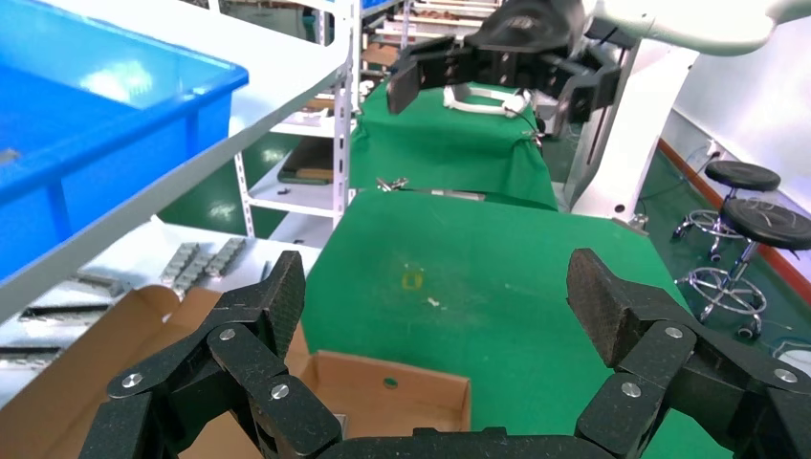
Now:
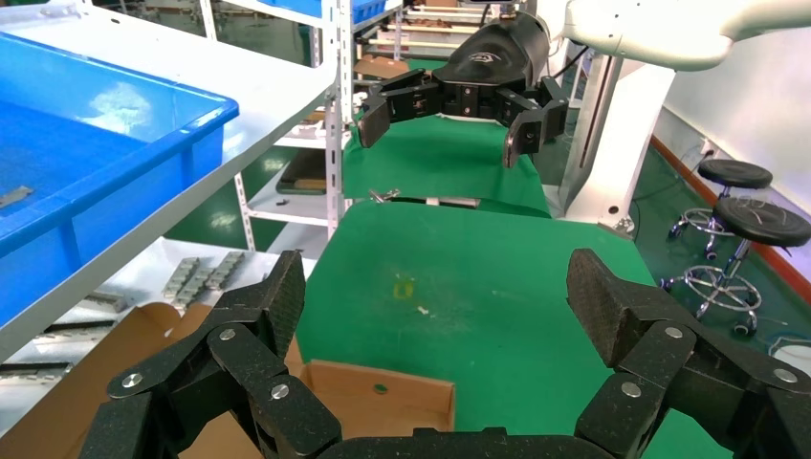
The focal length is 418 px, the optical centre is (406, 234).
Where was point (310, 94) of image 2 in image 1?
[321, 72]
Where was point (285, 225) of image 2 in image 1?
[286, 214]
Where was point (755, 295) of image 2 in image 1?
[760, 298]
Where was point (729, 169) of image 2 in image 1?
[736, 171]
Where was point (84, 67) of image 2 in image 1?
[82, 27]
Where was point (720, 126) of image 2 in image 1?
[728, 128]
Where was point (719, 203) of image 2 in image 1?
[727, 204]
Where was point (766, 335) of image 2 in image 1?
[770, 339]
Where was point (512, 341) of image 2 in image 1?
[526, 337]
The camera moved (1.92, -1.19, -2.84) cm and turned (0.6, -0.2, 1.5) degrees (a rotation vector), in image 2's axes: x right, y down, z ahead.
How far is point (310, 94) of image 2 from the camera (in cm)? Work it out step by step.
In image 1: (321, 72)
Lens distortion: small
Corrected for the turn = (321, 72) rotated by (-0.6, 0.2, -1.5) degrees = (319, 79)
Disparity in y = 79 − 94 = -15 px
Pixels from centre = 79 − 234 = -155 px
Depth = (focal length × move down − pixels from centre × move ahead) / disparity = (418 × (-1.19) − (-155) × (-2.84)) / (-15) = (-497.42 − 440.2) / (-15) = -937.62 / (-15) = 62.5 cm
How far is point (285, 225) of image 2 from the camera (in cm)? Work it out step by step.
In image 1: (286, 214)
Lens distortion: small
Corrected for the turn = (286, 214) rotated by (-0.6, 0.2, -1.5) degrees = (287, 222)
Disparity in y = 222 − 225 = -3 px, too small to triangulate
Depth ≈ 206.9 cm
